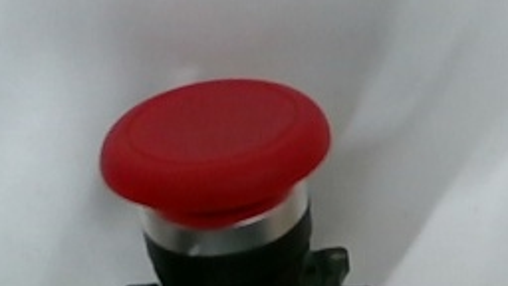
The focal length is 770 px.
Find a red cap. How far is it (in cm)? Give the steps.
Position in the image: (207, 153)
Opposite edges: (102, 153), (326, 153)
Size in pixels = 326 - 102 = 224 px
True size ~ 3.9 cm
Distance from the camera = focal length * true size / size in pixels = 770 * 3.9 / 224 = 13.4 cm
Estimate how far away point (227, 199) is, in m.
0.124
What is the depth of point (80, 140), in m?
0.163
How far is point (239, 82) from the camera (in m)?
0.149
